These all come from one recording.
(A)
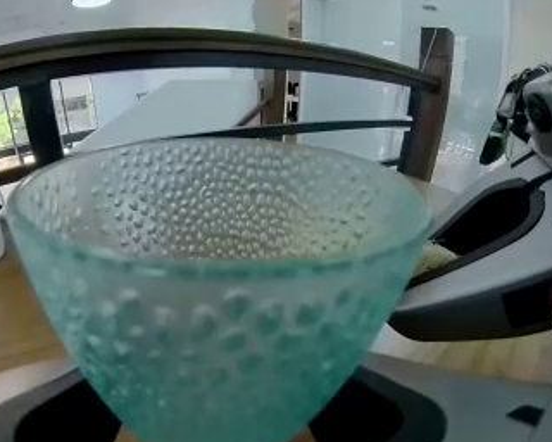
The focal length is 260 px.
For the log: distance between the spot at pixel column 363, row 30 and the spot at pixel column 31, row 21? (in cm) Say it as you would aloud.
Five hundred forty-four centimetres
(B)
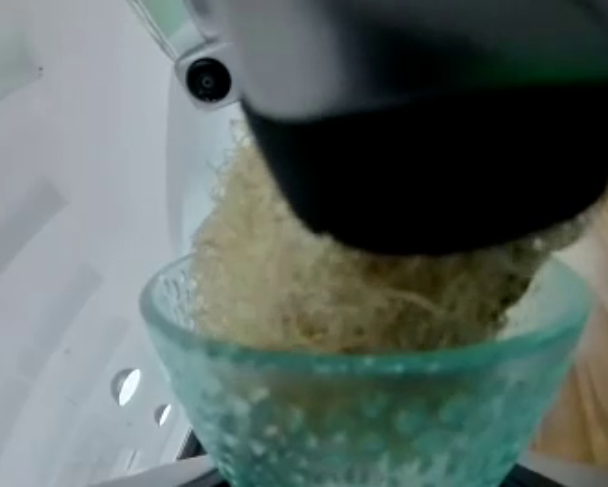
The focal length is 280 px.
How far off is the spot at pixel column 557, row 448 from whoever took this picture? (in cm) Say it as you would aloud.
Twelve centimetres
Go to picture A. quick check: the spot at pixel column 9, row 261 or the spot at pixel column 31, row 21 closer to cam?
The spot at pixel column 9, row 261
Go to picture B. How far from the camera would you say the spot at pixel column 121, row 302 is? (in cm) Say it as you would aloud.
Three hundred ninety-one centimetres
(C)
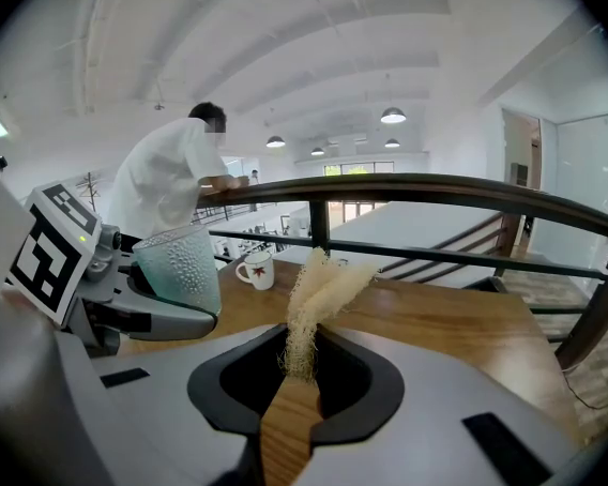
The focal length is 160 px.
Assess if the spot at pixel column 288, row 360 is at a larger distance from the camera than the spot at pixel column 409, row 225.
No
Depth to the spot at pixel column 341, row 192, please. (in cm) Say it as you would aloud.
Forty-eight centimetres
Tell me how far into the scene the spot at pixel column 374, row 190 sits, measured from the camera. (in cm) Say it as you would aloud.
Forty-three centimetres
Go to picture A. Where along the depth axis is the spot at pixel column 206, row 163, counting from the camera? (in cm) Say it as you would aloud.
Twelve centimetres
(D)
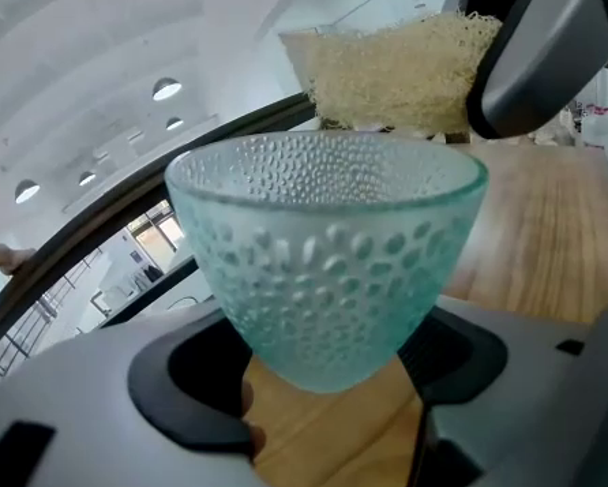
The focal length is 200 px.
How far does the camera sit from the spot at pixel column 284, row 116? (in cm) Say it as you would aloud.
Forty-five centimetres
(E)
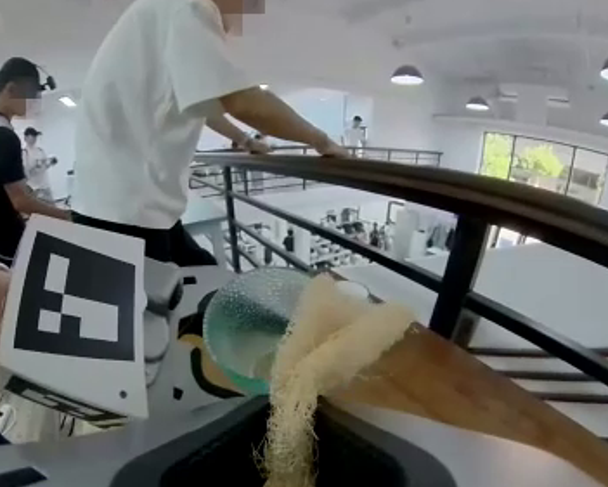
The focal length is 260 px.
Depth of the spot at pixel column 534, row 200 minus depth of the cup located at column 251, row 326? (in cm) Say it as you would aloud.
Seventeen centimetres
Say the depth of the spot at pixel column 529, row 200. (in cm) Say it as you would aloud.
Thirty-four centimetres
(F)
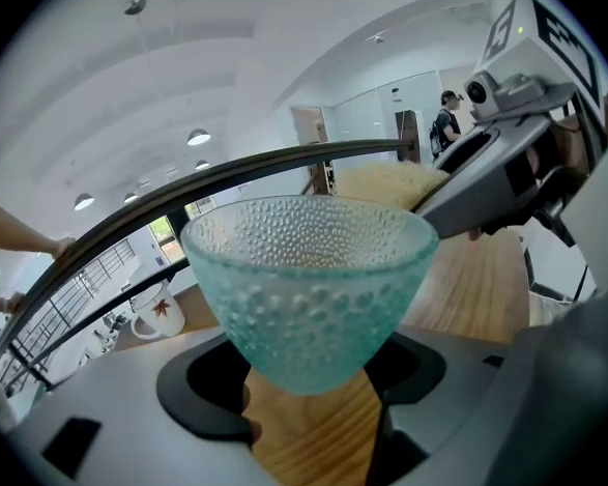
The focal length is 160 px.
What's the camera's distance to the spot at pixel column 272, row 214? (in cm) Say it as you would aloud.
Twelve centimetres
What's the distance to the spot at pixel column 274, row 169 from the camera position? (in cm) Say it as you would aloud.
Fifty-two centimetres
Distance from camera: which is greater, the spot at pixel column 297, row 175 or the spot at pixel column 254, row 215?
The spot at pixel column 297, row 175
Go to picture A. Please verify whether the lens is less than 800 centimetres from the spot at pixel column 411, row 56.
Yes
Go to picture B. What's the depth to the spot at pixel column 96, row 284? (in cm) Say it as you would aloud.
Three hundred sixty-seven centimetres
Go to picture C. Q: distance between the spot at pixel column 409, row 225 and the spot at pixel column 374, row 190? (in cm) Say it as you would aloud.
One hundred forty-eight centimetres
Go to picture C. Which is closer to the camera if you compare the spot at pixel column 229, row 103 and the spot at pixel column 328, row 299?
The spot at pixel column 328, row 299
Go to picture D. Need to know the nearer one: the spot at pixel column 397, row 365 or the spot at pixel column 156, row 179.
The spot at pixel column 397, row 365
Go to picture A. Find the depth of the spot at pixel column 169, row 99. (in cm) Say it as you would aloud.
One hundred eighty-two centimetres
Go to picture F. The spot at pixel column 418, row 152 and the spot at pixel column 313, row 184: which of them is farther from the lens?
The spot at pixel column 313, row 184
